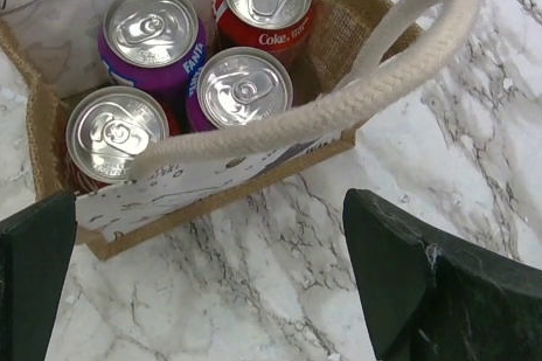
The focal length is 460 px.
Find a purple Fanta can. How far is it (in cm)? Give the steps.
Pixel: (152, 34)
Edge pixels: (103, 21), (205, 58)
Span in the image = sqrt((205 - 103)^2 + (58 - 21)^2) = 109 px
True span ≈ 6.2 cm
Distance = focal length * true span / span in the image = 460 * 6.2 / 109 = 26.2 cm
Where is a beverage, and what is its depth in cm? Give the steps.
Pixel: (243, 87)
Edge pixels: (187, 101), (287, 72)
Span in the image = sqrt((287 - 187)^2 + (101 - 72)^2) = 104 px
True span ≈ 5.9 cm
Distance = focal length * true span / span in the image = 460 * 5.9 / 104 = 26.1 cm
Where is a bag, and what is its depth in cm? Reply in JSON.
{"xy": [40, 9], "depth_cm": 25.6}
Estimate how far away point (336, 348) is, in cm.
33.2
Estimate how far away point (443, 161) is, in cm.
38.1
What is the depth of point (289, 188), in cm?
36.2
